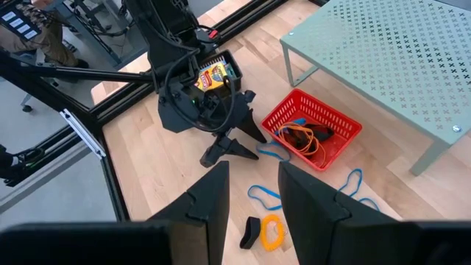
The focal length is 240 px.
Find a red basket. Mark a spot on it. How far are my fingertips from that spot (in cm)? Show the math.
Where the fingertips would meet: at (257, 171), depth ≈ 10.9 cm
Red basket: at (299, 106), depth ≈ 51.6 cm
Forward = object depth - fingertip depth = 51.6 - 10.9 = 40.7 cm
Right of the fingertips ≈ 13.1 cm
Down from the fingertips ≈ -7.2 cm
Straight-line distance = √(forward² + right² + down²) = √(40.7² + 13.1² + (-7.2)²) = 43.4 cm
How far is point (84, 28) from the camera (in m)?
1.604
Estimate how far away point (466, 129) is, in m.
0.293
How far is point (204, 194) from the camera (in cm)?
7.2
